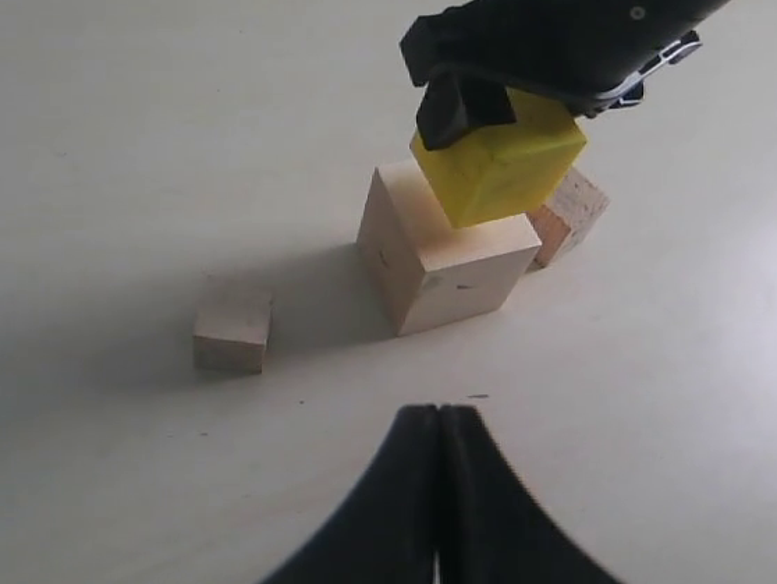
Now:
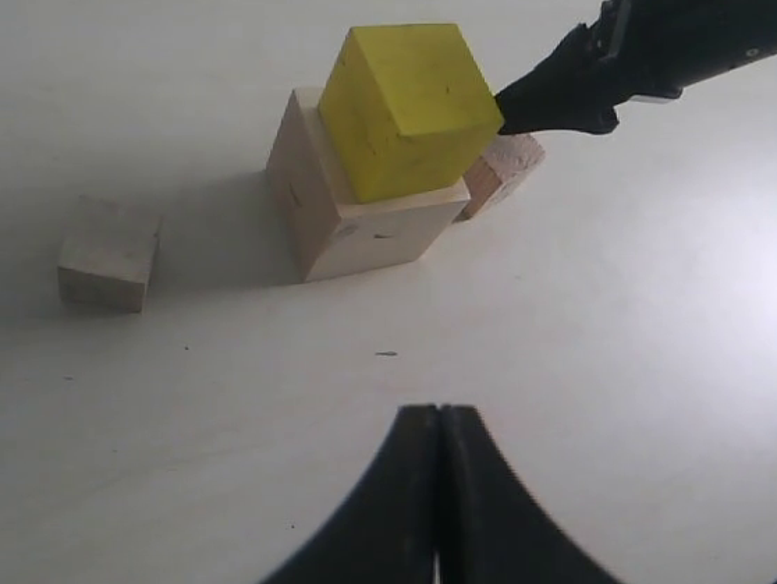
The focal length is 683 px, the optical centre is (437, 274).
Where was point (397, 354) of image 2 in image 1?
[488, 396]
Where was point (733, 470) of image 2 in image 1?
out of view
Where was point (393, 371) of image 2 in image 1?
[486, 412]
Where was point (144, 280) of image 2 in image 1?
[263, 342]
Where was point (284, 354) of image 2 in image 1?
[386, 402]
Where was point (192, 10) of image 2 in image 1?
[284, 114]
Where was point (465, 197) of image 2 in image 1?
[537, 243]
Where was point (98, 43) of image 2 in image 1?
[210, 151]
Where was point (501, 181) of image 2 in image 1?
[570, 228]
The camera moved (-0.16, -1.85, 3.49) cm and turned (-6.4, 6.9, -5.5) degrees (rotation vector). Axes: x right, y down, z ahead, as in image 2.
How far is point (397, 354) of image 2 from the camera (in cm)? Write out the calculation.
Match in image 1: (488, 396)
Lens distortion: small
With the camera's turn undone = (488, 396) rotated by (6.4, -6.9, 5.5) degrees = (397, 319)
Disparity in y = 319 − 354 = -35 px
Pixels from centre = 319 − 274 = 45 px
Depth = (focal length × move down − pixels from centre × move ahead) / disparity = (683 × (-1.85) − 45 × 3.49) / (-35) = (-1263.55 − 157.05) / (-35) = -1420.6 / (-35) = 40.6 cm
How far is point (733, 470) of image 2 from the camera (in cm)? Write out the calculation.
Match in image 1: out of view, so can't triangulate
Depth ≈ 47.2 cm
